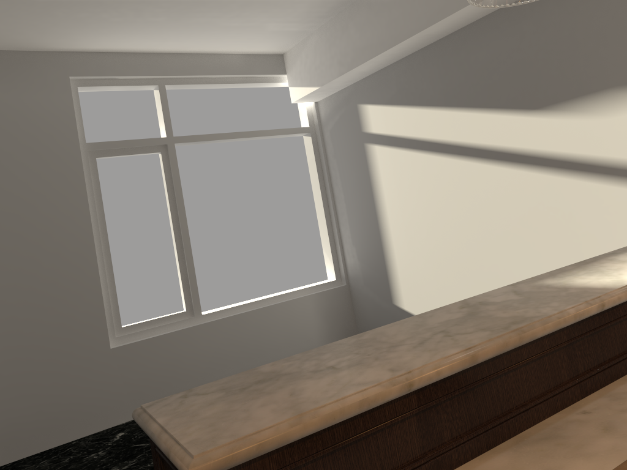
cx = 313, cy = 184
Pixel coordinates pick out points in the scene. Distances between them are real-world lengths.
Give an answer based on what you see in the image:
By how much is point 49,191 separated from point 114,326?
3.93 feet

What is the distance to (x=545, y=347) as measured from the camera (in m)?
1.06

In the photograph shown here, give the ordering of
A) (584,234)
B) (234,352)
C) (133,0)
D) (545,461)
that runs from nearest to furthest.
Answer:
(545,461)
(584,234)
(133,0)
(234,352)

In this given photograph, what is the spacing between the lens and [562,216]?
3.37m

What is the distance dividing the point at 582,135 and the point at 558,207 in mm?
476

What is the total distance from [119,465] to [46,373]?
1.01 meters

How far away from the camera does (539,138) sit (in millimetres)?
3434

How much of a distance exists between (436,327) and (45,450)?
154 inches

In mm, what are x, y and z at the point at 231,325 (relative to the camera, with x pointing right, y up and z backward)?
(-728, -1259, -4812)

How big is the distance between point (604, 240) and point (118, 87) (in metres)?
3.90

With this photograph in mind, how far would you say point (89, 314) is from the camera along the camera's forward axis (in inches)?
166

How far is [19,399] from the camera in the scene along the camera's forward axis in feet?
12.7

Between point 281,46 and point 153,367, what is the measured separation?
311cm

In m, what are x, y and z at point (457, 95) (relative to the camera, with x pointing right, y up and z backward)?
(1.06, 0.65, -3.97)

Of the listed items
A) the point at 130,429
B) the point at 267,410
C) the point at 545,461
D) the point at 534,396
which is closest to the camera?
the point at 267,410

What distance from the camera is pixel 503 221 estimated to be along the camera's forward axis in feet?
12.3

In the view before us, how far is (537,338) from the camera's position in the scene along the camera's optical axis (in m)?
1.04

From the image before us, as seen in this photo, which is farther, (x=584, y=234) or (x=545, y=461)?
(x=584, y=234)

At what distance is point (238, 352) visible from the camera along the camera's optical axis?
4810 millimetres

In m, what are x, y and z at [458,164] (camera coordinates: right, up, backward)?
(1.08, 0.15, -4.05)

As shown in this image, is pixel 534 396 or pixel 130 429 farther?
pixel 130 429

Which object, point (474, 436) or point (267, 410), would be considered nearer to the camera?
point (267, 410)

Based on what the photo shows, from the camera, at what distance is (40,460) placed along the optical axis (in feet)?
12.3
